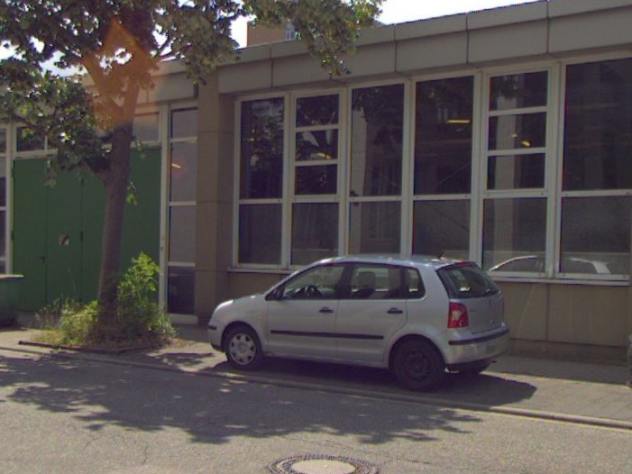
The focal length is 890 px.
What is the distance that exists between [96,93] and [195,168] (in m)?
4.05

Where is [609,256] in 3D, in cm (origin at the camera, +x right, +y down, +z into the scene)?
(416, 29, 1343)

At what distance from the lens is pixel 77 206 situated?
1882 cm

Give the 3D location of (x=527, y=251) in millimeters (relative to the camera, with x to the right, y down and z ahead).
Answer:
(3148, 239, 13987)

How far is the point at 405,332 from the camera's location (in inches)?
412

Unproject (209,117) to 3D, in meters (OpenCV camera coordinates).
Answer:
(-2.00, -2.12, 16.40)

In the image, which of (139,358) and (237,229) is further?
(237,229)

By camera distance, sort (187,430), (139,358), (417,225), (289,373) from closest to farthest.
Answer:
(187,430) < (289,373) < (139,358) < (417,225)

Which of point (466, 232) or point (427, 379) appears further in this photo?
point (466, 232)

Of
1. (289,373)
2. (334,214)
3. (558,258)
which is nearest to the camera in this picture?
(289,373)

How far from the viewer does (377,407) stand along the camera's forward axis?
8.92 metres

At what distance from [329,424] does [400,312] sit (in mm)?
2664

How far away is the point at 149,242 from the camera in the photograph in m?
17.8

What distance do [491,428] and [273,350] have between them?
380 cm

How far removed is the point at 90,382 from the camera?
387 inches

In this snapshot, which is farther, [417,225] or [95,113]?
[417,225]

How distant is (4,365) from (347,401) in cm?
455

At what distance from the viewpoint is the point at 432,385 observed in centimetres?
1014

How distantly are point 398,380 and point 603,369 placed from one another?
285cm

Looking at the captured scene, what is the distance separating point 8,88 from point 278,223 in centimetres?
519

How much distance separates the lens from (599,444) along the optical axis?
24.5 feet

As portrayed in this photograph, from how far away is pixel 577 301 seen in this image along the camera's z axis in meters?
13.3

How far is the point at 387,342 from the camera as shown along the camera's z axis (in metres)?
10.3
